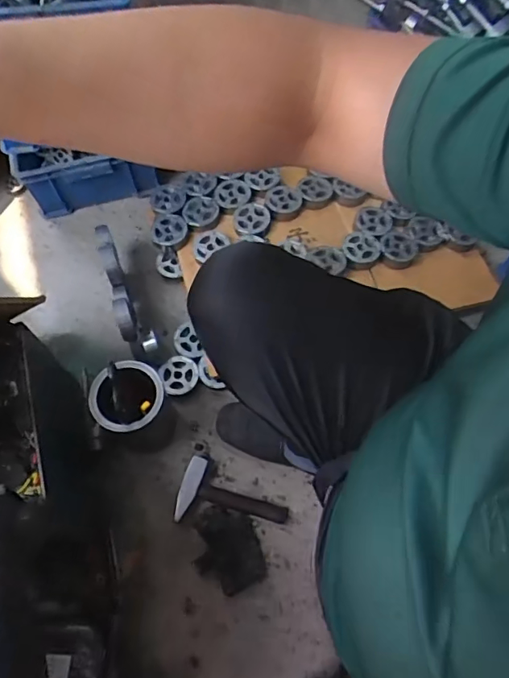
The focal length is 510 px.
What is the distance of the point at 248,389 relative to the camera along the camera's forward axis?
1.931ft

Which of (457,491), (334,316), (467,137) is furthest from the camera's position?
(334,316)

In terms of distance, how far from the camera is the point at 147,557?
86.8 centimetres

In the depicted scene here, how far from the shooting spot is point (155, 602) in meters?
0.83

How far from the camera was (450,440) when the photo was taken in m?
0.34

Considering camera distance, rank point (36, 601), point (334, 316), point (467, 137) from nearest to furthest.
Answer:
1. point (467, 137)
2. point (334, 316)
3. point (36, 601)

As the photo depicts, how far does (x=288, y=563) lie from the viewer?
2.902ft

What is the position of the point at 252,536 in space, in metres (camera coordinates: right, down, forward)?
(-0.004, 0.345, 0.897)

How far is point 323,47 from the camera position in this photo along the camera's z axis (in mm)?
325

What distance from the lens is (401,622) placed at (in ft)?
1.23

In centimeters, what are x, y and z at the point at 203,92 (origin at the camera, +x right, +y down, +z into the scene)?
(-3.1, -15.1, 31.4)

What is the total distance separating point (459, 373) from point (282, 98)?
20.8cm

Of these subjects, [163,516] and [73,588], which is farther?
[163,516]

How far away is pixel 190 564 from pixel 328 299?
0.56m

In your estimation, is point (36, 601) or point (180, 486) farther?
point (180, 486)

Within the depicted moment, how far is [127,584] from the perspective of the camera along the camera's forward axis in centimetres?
83.8

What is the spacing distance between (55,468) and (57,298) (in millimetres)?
393

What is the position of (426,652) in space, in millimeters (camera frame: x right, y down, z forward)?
(116, 211, 345)

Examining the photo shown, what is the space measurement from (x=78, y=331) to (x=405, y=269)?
70.1 centimetres

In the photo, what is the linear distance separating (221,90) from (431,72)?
127 mm

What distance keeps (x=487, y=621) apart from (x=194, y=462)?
0.68m

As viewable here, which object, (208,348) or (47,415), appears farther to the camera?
(47,415)

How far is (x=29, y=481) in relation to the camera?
0.69 m
